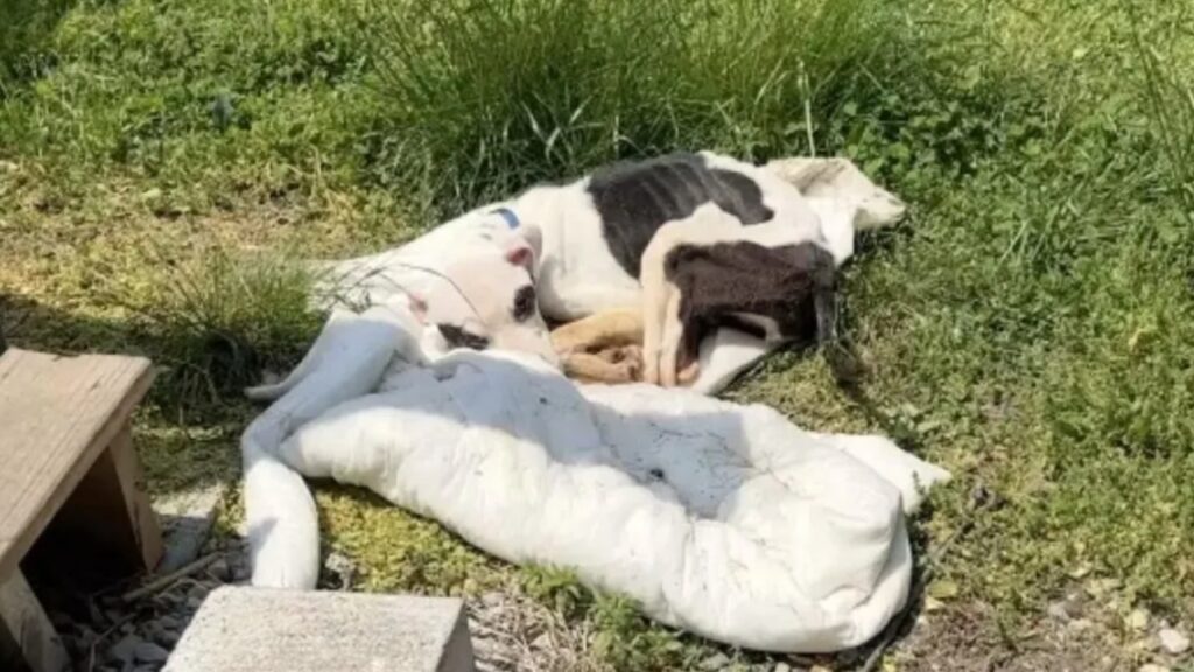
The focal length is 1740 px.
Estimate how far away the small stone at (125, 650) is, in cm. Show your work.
Endpoints: (133, 634), (119, 661)
Real span ≈ 6.1 cm
Span in pixels = √((133 − 119)² + (661 − 634)²) = 30 px
Depth = focal length × real span ÷ span in pixels = 1740 × 6.1 ÷ 30 = 353.8 cm
